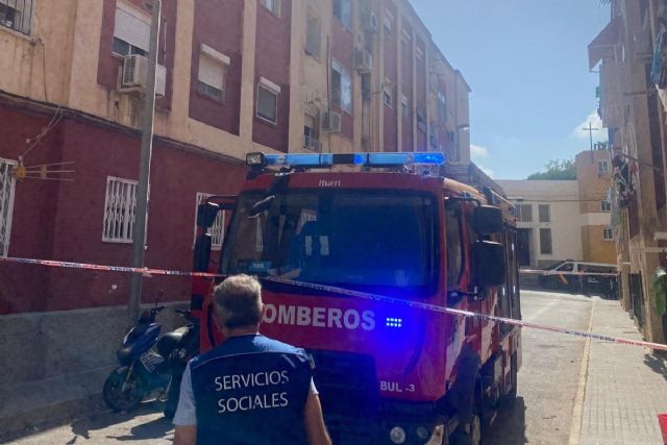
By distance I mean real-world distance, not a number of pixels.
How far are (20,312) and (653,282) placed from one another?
429 inches

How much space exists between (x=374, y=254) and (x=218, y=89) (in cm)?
927

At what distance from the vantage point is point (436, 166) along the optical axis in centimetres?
436

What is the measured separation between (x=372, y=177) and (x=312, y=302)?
42.4 inches

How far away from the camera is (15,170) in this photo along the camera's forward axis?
24.0 ft

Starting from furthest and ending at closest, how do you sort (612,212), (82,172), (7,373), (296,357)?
1. (612,212)
2. (82,172)
3. (7,373)
4. (296,357)

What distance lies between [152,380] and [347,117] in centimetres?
1368

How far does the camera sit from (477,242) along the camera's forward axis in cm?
401

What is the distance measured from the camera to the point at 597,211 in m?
39.7

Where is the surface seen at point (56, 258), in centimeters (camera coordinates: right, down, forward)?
(-419, 55, 773)

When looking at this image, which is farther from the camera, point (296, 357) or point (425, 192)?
point (425, 192)

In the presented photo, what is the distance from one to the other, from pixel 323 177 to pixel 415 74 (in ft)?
73.4

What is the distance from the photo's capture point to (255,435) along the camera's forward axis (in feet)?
6.34

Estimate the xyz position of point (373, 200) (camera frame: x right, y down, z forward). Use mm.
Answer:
(308, -168, 3910)

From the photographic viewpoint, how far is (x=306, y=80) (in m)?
15.6

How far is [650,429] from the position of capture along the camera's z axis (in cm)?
580

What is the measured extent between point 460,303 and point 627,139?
47.9ft

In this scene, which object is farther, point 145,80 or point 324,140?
point 324,140

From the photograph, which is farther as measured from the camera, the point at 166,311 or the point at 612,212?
the point at 612,212

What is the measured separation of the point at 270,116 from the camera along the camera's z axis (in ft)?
45.4

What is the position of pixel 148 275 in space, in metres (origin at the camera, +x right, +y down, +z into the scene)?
(-3.45, 0.99, 9.50)

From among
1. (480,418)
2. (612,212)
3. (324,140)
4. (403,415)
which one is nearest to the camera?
(403,415)

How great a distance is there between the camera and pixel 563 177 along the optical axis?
61969 mm
